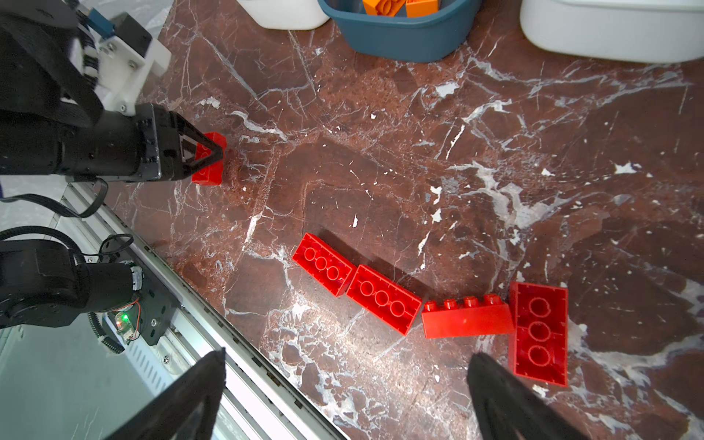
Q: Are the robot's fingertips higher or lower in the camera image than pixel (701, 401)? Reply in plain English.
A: The robot's fingertips are higher in the camera image.
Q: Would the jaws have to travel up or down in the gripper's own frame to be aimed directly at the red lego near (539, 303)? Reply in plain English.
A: Move down.
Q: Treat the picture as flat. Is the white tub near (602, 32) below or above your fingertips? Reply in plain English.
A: The white tub near (602, 32) appears above the fingertips in the picture.
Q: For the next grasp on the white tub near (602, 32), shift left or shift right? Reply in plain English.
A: Right, I think.
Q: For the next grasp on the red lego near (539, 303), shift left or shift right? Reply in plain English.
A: Right, I think.
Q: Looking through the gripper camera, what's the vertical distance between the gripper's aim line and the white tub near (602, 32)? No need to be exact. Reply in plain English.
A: Approximately 5in up.
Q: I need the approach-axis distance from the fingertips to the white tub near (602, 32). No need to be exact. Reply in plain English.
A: The white tub near (602, 32): 6in.
